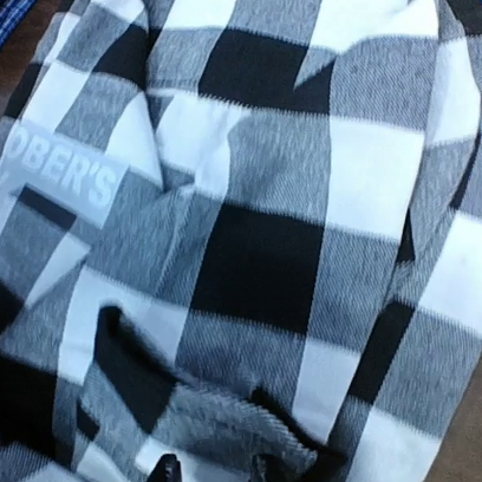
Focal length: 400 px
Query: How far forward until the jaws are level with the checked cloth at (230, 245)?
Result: approximately 2.6 in
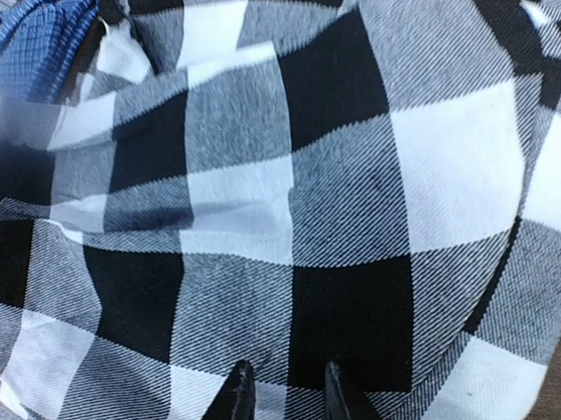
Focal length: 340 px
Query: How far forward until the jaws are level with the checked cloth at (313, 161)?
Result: approximately 1.6 in
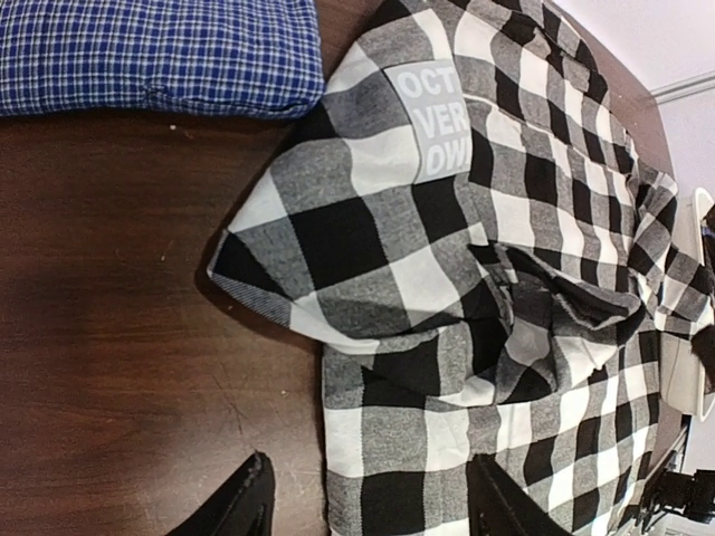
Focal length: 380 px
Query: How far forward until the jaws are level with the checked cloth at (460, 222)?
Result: approximately 6.1 in
